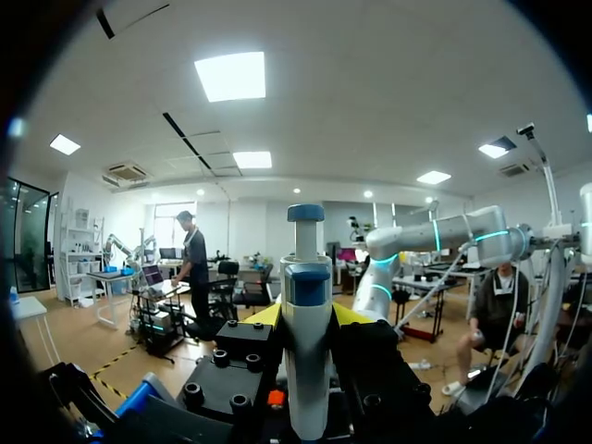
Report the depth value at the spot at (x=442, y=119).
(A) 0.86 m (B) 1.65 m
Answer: B
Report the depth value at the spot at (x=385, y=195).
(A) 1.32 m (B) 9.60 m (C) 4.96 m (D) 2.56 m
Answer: C
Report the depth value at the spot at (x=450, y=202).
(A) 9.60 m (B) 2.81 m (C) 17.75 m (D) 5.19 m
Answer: D
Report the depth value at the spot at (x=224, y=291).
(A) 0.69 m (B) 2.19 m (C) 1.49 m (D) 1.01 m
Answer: B
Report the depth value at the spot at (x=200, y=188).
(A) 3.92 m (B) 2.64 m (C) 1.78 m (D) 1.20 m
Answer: A
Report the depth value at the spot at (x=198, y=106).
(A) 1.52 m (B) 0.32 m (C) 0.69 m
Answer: A
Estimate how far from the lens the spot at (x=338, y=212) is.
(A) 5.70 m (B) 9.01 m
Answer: A
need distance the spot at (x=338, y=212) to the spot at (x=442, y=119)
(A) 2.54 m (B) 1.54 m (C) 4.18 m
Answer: C
